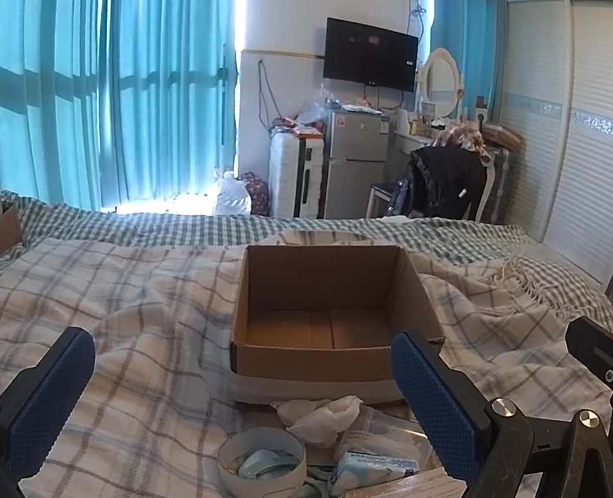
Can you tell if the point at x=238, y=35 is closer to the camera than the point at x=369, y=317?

no

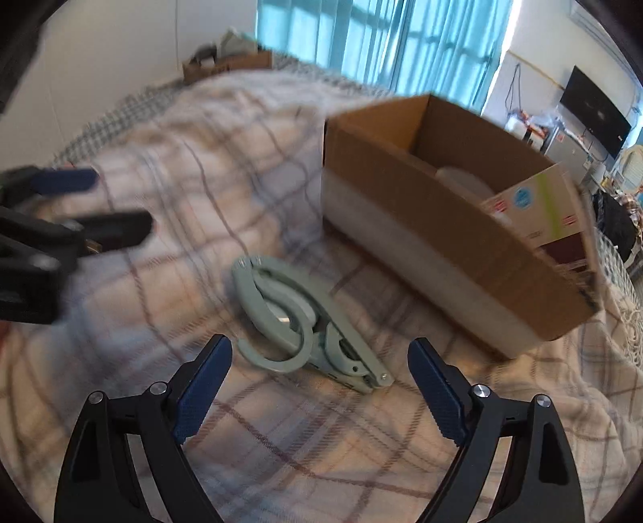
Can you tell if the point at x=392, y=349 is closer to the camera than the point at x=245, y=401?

no

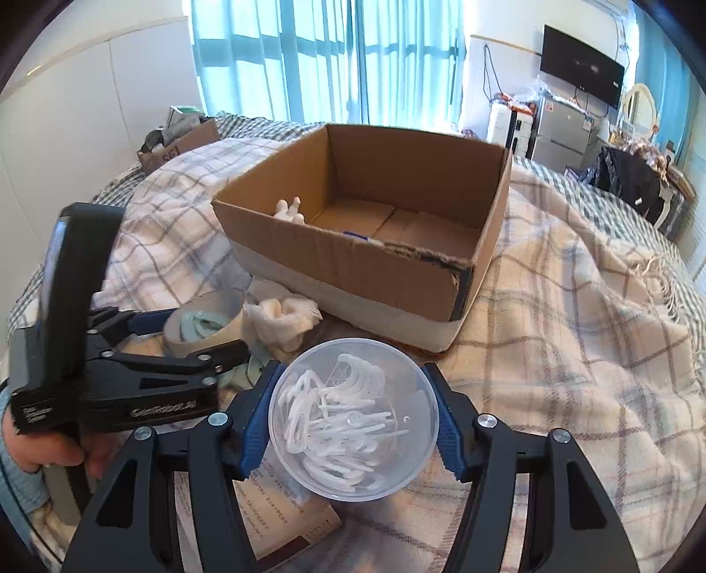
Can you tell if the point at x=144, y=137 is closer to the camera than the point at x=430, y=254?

no

